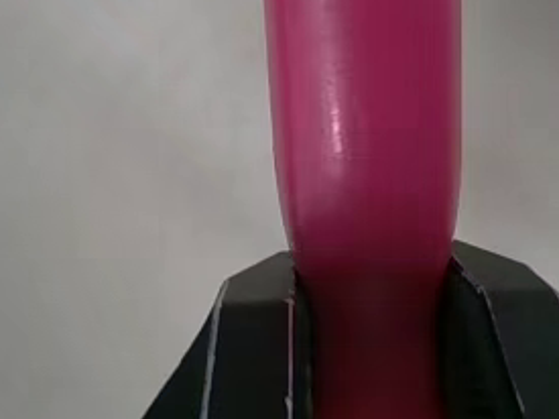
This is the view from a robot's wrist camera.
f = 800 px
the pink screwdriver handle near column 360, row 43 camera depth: 8.2 cm
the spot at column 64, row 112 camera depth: 15.2 cm
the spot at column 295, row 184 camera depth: 8.6 cm
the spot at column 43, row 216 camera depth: 15.2 cm
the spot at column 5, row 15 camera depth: 15.2 cm
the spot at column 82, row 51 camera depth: 15.1 cm
